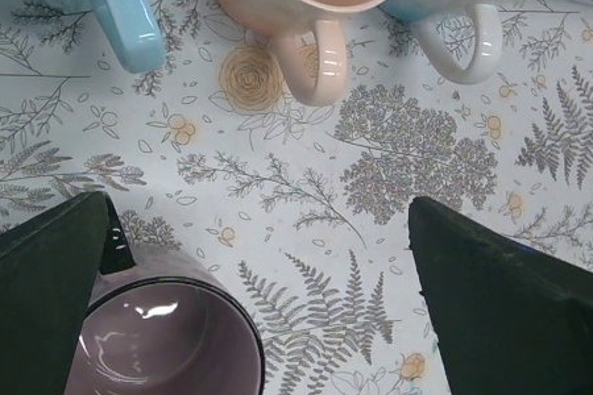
1. A gripper heading camera-left to come level with the purple mug halts here. Which error is this, overshot or stopped short?
Stopped short
2. Which half of the picture (left or right) would you mask so that the purple mug disappears?
Left
